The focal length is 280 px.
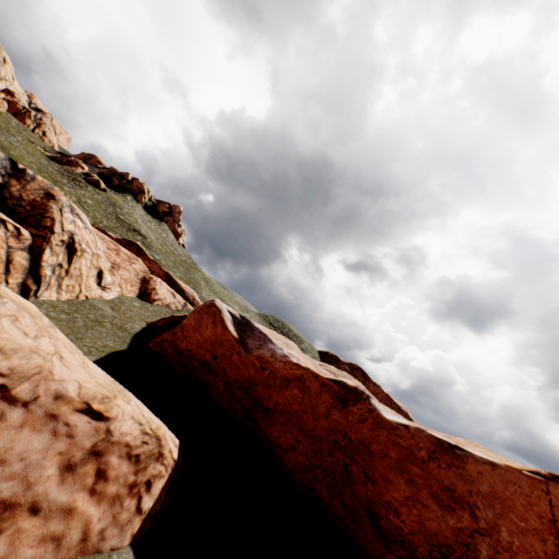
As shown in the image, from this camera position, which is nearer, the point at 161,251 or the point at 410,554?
the point at 410,554

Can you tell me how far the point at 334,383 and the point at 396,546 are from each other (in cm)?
718

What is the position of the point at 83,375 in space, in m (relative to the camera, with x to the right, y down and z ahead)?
(-6.65, 3.25, 9.48)

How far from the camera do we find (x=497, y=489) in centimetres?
1138

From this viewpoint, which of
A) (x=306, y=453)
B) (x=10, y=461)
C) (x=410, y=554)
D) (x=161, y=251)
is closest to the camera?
(x=10, y=461)

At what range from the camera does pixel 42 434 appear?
7.67 m

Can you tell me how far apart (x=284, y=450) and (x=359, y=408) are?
524 cm

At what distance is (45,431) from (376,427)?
1280 cm

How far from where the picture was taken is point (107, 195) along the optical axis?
55969 millimetres

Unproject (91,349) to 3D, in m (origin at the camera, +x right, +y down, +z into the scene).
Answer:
(-10.36, 3.87, 15.39)

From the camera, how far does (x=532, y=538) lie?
11.1 metres

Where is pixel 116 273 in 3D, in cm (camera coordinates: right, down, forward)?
(-1500, -52, 2573)

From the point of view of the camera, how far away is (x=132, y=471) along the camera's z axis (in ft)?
29.5

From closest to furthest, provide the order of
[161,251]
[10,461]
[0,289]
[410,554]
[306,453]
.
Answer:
1. [10,461]
2. [0,289]
3. [410,554]
4. [306,453]
5. [161,251]

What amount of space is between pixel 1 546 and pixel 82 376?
13.7 ft

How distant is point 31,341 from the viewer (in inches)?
349

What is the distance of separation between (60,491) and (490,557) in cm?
1553

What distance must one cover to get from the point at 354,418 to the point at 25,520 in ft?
40.6

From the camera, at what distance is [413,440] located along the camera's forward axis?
12.4 m

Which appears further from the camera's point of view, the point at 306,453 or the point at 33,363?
the point at 306,453

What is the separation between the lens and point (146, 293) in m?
28.6

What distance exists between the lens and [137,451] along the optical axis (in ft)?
30.7
